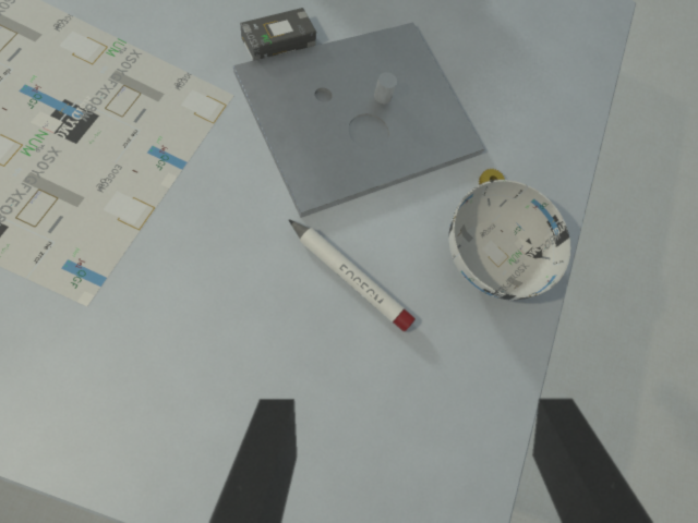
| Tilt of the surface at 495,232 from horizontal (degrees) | 0° |
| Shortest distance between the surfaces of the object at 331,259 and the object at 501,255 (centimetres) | 5.0cm |
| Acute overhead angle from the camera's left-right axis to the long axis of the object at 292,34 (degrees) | 26° |
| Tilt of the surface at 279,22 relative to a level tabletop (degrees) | 0° |
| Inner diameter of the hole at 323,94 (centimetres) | 1.5cm |
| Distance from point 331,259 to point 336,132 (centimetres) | 11.9cm |
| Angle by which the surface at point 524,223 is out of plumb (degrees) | 38° |
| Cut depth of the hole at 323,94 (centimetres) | 0.5cm |
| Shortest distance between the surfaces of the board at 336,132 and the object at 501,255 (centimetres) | 5.0cm |
